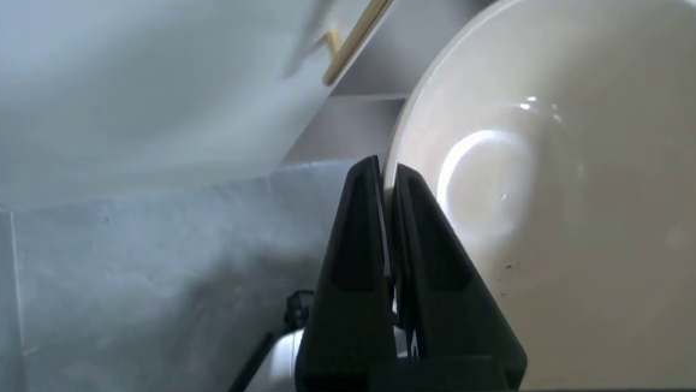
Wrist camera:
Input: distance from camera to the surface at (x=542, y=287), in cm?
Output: around 16 cm
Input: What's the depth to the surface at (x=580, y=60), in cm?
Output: around 14 cm
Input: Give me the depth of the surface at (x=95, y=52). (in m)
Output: around 0.25 m
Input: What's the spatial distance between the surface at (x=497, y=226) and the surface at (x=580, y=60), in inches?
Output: around 3 in
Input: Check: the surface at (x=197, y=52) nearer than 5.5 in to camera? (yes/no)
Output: no
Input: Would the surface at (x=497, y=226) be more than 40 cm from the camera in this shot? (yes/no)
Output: no
